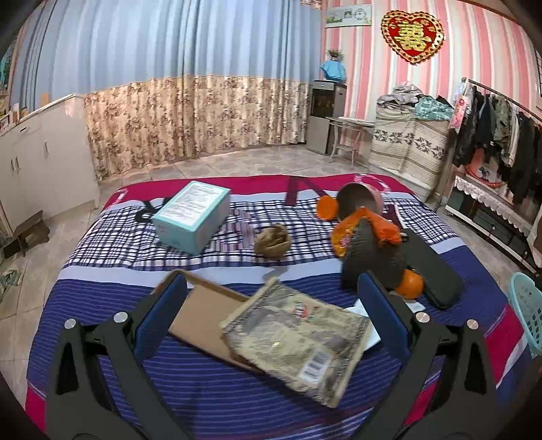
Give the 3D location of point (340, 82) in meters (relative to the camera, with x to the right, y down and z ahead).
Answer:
(0.923, -1.768, 2.272)

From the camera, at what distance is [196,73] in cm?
172.5

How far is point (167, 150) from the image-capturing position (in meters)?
1.988

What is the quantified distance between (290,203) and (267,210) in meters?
0.051

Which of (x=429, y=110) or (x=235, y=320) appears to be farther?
(x=429, y=110)

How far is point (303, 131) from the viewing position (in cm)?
289.1

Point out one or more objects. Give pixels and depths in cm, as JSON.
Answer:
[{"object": "striped bed", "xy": [136, 278], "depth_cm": 21.2}, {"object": "orange bag", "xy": [383, 227], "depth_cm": 21.6}, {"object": "black case", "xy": [432, 271], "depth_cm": 23.0}, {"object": "dark woven pot", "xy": [371, 257], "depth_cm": 21.1}, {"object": "brown nutshell-like scrap", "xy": [273, 242], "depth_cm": 24.5}, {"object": "crumpled printed wrapper", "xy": [298, 342], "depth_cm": 15.3}]

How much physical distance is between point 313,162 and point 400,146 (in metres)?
1.025

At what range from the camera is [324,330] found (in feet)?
0.539

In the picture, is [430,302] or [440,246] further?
[440,246]

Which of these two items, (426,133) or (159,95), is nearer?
(426,133)

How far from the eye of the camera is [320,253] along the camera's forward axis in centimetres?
28.7

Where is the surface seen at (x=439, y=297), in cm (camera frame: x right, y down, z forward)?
(22.1, 10.8, 19.2)

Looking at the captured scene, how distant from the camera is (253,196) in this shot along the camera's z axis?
38.3 cm

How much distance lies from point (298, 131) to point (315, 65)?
1.084m

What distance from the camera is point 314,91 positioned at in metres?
2.475

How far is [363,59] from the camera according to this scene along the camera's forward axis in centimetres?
196.9

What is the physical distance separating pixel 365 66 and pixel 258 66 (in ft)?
4.516
